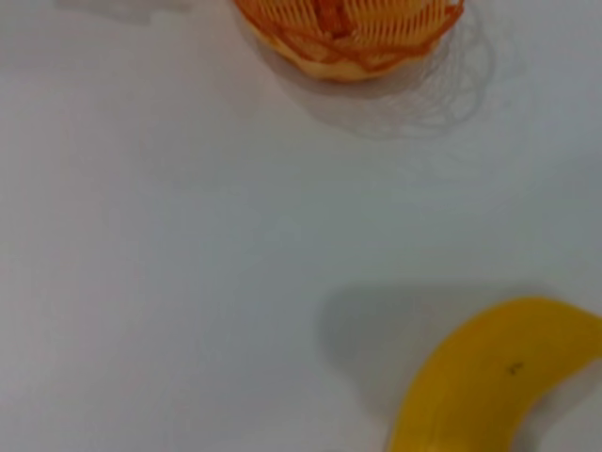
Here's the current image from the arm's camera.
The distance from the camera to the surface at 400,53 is 25.3 cm.
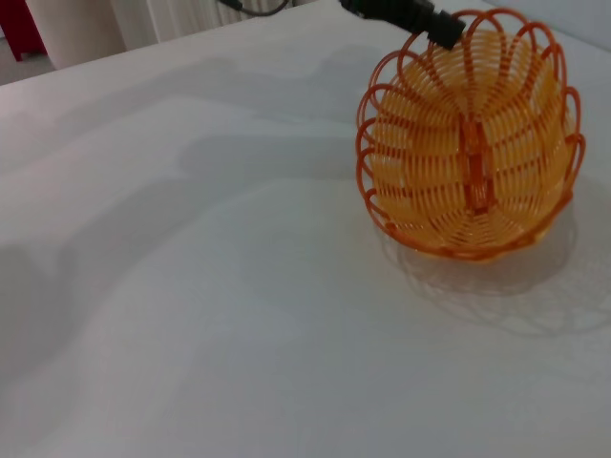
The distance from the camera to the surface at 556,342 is 28.4 cm.
